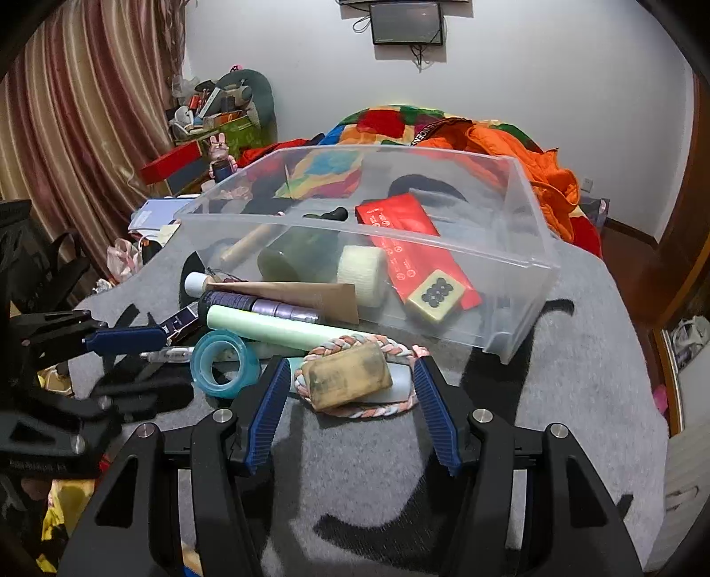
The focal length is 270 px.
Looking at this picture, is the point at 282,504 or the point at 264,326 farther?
the point at 264,326

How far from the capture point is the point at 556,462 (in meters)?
0.05

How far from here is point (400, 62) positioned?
1.16 meters

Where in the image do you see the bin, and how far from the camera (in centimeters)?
[528, 247], 12.9 centimeters

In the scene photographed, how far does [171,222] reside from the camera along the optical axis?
29.64 inches

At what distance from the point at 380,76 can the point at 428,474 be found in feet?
5.99

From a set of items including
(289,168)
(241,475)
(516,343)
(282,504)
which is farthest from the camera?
(289,168)

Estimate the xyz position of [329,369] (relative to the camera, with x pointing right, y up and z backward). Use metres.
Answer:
(-0.009, -0.035, -0.126)

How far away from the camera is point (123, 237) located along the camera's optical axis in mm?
1377

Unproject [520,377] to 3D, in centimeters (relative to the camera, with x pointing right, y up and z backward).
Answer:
(10.2, -4.9, -13.5)

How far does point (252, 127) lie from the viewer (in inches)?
59.51

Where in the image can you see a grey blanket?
(576,400)

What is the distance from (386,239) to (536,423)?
0.429ft

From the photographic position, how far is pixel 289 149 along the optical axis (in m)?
0.28

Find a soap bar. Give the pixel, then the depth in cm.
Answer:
[348,377], 12.4 cm

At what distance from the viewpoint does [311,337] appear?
0.484 feet

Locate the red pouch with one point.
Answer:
(399, 227)

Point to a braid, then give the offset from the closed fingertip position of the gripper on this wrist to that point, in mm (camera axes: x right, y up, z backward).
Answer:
(355, 343), offset (2, 12, -11)

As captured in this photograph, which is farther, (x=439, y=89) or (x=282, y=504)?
(x=439, y=89)

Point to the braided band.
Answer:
(383, 341)

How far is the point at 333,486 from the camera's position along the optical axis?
105 millimetres

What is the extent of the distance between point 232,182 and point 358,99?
64.91 inches

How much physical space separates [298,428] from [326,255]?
0.308 ft
